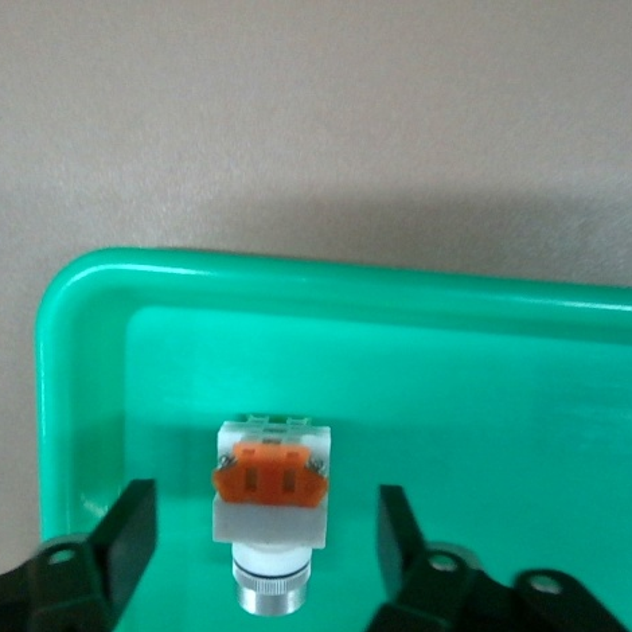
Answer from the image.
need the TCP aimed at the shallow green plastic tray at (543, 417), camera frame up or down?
up
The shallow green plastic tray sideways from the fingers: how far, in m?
right: 0.097
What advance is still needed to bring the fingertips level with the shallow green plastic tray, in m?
0.021
